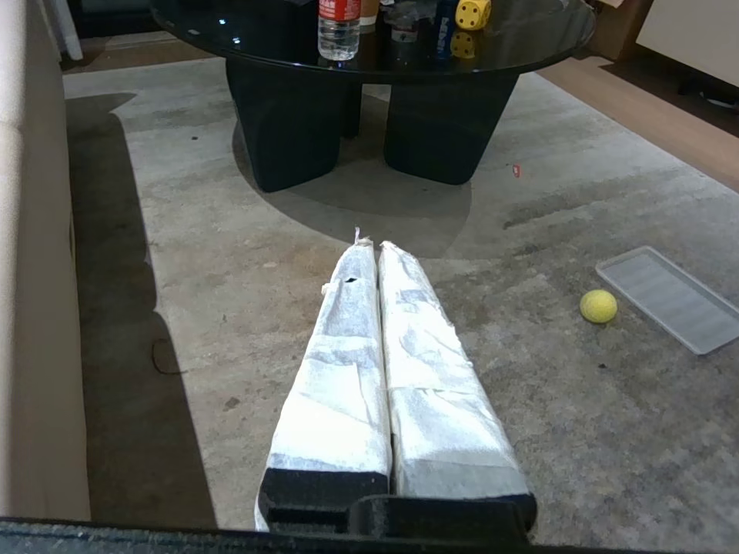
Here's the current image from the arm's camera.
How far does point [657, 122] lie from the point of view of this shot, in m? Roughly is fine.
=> approx. 1.72 meters
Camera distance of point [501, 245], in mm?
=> approx. 1180 millimeters
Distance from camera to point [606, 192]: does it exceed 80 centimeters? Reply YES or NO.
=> YES
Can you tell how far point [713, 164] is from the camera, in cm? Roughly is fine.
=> approx. 156 centimeters
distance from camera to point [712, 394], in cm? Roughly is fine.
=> approx. 93 centimeters
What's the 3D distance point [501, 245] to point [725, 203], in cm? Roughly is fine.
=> approx. 68 centimeters
